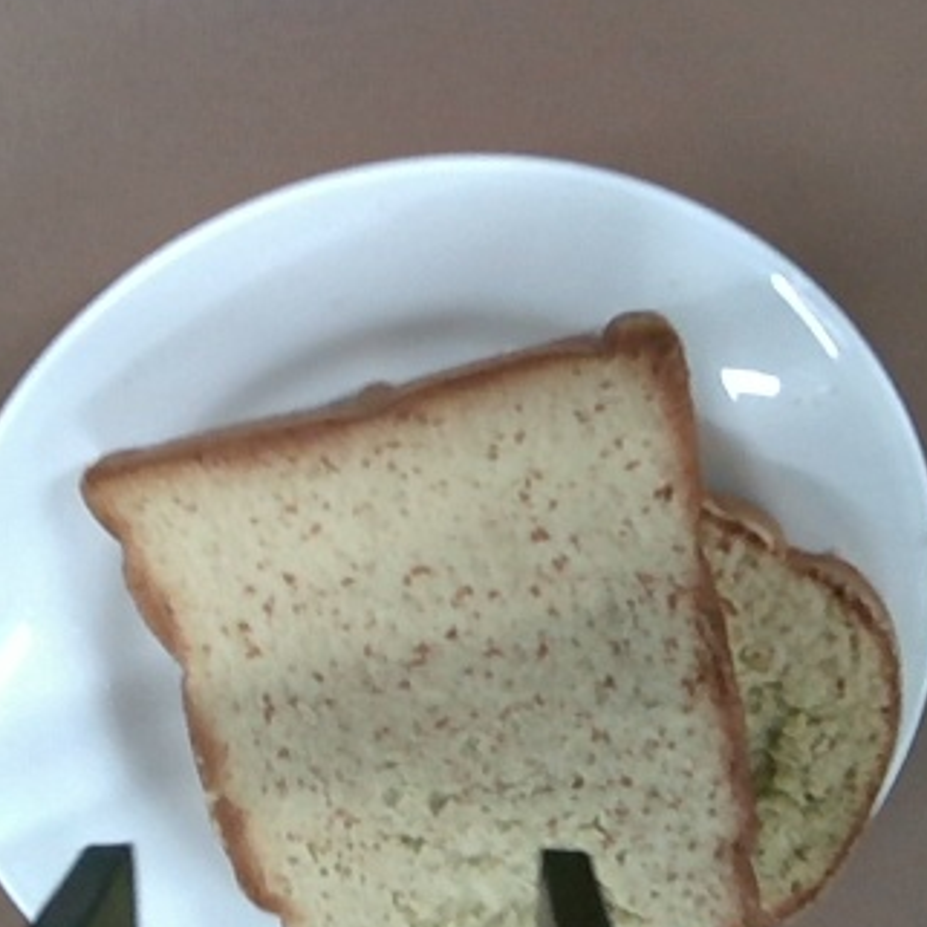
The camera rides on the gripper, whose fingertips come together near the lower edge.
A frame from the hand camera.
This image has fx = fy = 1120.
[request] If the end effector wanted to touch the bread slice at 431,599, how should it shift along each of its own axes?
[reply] Right 1.4cm, then up 3.3cm, then forward 6.6cm.
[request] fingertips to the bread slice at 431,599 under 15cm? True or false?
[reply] True.
